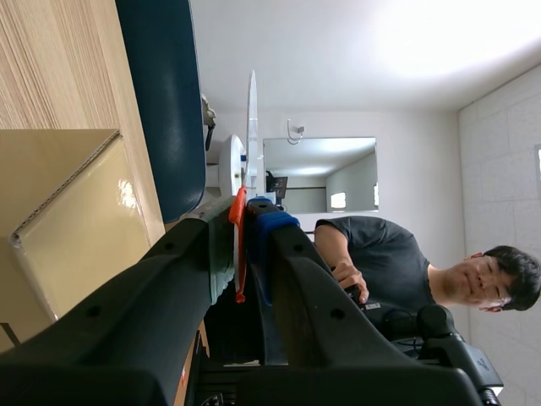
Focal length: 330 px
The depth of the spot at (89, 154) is 16 cm.
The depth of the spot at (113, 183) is 17 cm.
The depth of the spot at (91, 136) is 17 cm.
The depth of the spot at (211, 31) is 164 cm.
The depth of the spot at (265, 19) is 154 cm.
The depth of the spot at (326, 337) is 6 cm.
